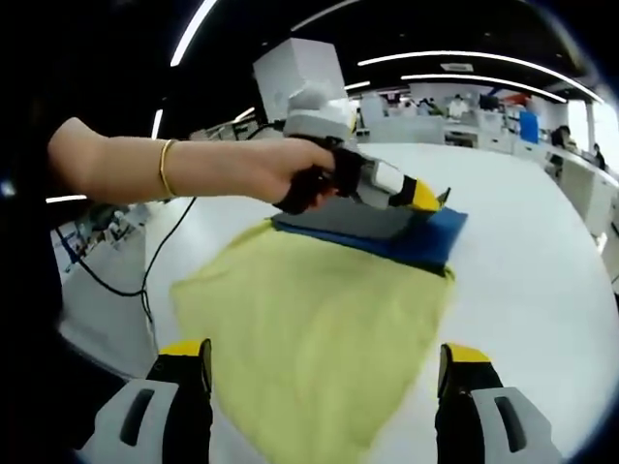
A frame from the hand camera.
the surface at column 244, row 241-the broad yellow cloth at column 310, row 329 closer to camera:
The broad yellow cloth at column 310, row 329
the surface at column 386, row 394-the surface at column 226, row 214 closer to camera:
The surface at column 386, row 394
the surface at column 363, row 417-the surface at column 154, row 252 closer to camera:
The surface at column 363, row 417
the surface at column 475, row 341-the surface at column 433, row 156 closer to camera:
The surface at column 475, row 341
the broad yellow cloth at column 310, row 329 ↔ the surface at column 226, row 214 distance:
475 millimetres
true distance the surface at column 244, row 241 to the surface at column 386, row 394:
332 millimetres
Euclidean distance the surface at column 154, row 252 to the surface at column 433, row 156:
984 millimetres
